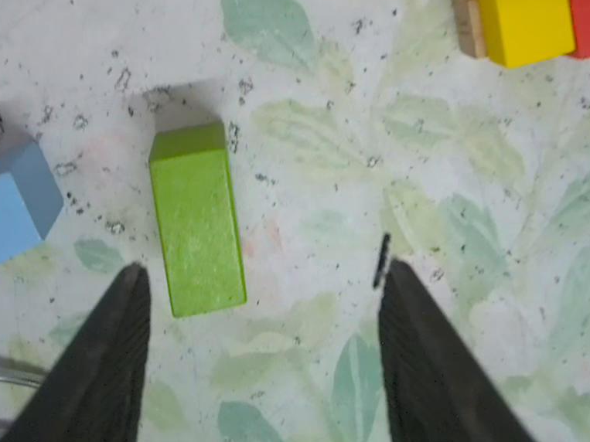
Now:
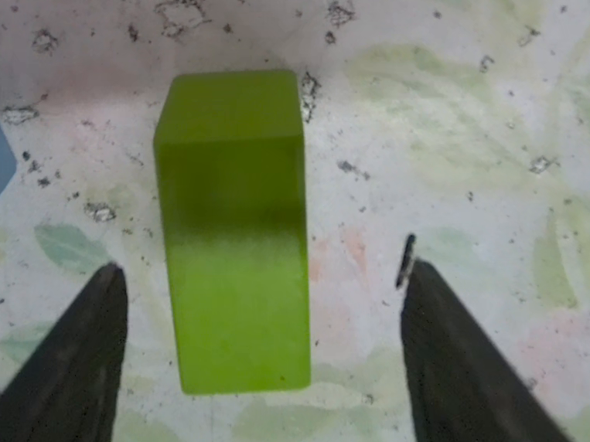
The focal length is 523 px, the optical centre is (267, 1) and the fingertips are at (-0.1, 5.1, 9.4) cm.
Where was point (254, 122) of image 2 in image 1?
[204, 156]
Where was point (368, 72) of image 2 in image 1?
[265, 118]
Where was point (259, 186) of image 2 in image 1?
[211, 196]
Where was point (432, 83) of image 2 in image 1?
[302, 120]
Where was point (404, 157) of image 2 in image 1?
[293, 167]
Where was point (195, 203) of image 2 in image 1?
[176, 210]
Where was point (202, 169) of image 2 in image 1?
[178, 188]
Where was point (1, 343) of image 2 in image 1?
[52, 333]
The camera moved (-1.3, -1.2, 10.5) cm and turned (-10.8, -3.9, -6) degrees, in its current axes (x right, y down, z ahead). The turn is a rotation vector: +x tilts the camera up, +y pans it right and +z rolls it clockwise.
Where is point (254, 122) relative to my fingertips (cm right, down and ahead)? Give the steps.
Match in image 1: (204, 156)
Lens distortion: small, but non-square pixels can throw off triangulation
Depth ≈ 10.7 cm
Right of the camera ≈ -0.3 cm
Down from the camera ≈ 2.3 cm
Offset = (right, down, depth) - fingertips = (-0.3, 2.3, 10.7) - (-0.1, 5.1, 9.4) = (-0.2, -2.8, 1.3) cm
Between the fingers? no
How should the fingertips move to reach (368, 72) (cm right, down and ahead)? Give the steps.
Match in image 1: (265, 118)
Lens distortion: small
Without the rotation = (265, 118) rotated by (10.8, 3.9, 6) degrees = (293, 19)
Shift in x = 293 - 368 = -75 px
Pixels from centre = 293 - 267 = 26 px
Depth = (focal length × move right - pixels from centre × move ahead) / shift = (523 × (-1.3) - 26 × 10.5) / (-75) = (-679.9 - 273) / (-75) = -952.9 / (-75) = 12.7 cm
Right of the camera = (x - centre x) × depth / focal length = (368 - 267) × 12.7 / 523 = 2.5 cm
Down from the camera = (y - centre y) × depth / focal length = (72 - 1) × 12.7 / 523 = 1.7 cm
Offset = (right, down, depth) - fingertips = (2.5, 1.7, 12.7) - (-0.1, 5.1, 9.4) = (2.6, -3.4, 3.3) cm
Between the fingers? no
